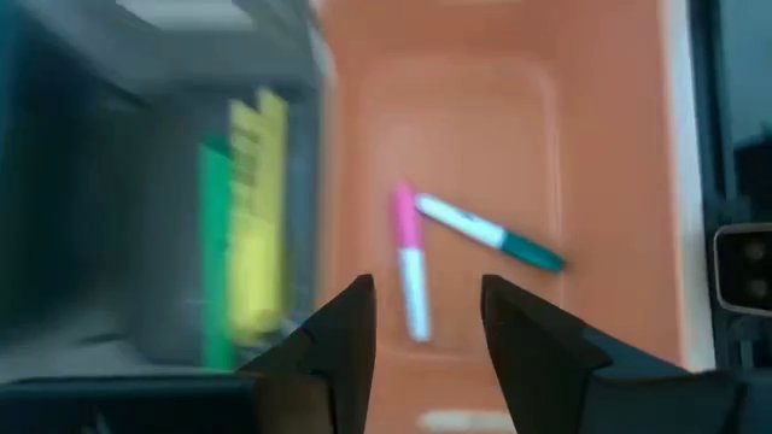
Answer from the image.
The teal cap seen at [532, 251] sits 12.6 cm from the gripper's fingertips.
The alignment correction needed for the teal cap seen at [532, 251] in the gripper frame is 6.9 cm right and 3.4 cm down.
